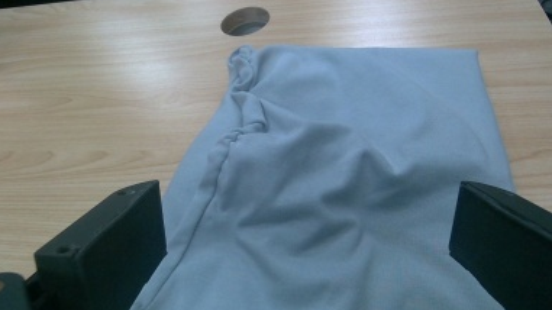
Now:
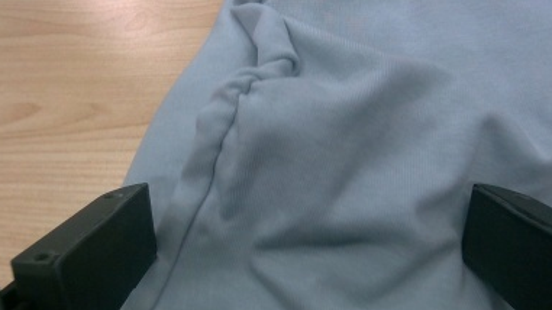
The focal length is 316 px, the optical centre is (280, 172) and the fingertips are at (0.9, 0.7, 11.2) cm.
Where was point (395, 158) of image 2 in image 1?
[312, 173]
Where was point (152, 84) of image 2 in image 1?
[182, 138]
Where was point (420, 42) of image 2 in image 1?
[346, 110]
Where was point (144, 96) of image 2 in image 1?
[176, 145]
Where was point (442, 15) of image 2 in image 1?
[357, 94]
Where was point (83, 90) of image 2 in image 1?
[136, 142]
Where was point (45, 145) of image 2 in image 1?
[111, 177]
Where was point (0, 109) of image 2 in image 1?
[82, 155]
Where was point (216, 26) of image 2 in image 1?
[222, 103]
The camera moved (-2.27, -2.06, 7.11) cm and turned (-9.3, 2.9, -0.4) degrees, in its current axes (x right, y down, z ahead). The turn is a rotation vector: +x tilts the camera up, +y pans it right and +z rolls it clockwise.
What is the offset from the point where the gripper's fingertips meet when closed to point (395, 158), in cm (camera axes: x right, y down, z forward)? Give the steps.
Match in image 1: (312, 173)
Lens distortion: small
Corrected for the turn = (312, 173) rotated by (9.3, -2.9, 0.4) degrees = (296, 122)
Disparity in x = 296 - 395 = -99 px
Pixels from centre = 296 - 280 = 16 px
Depth = (focal length × move right - pixels from centre × move ahead) / disparity = (316 × (-2.27) - 16 × 7.11) / (-99) = (-717.32 - 113.76) / (-99) = -831.08 / (-99) = 8.4 cm
Right of the camera = (x - centre x) × depth / focal length = (395 - 280) × 8.4 / 316 = 3.1 cm
Down from the camera = (y - centre y) × depth / focal length = (158 - 172) × 8.4 / 316 = -0.4 cm
Offset = (right, down, depth) - fingertips = (3.1, -0.4, 8.4) - (0.9, 0.7, 11.2) = (2.2, -1.1, -2.8) cm
If I closed now, would that point be between the fingertips? no
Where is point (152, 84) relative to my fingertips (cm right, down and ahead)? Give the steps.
Match in image 1: (182, 138)
Lens distortion: small
Corrected for the turn = (182, 138) rotated by (9.3, -2.9, 0.4) degrees = (161, 83)
Disparity in x = 161 - 152 = 9 px, too small to triangulate
Depth by eye ≈ 15.5 cm
Right of the camera = (x - centre x) × depth / focal length = (152 - 280) × 15.5 / 316 = -6.3 cm
Down from the camera = (y - centre y) × depth / focal length = (84 - 172) × 15.5 / 316 = -4.3 cm
Offset = (right, down, depth) - fingertips = (-6.3, -4.3, 15.5) - (0.9, 0.7, 11.2) = (-7.2, -5.0, 4.3) cm
If I closed now, would that point be between the fingertips? no
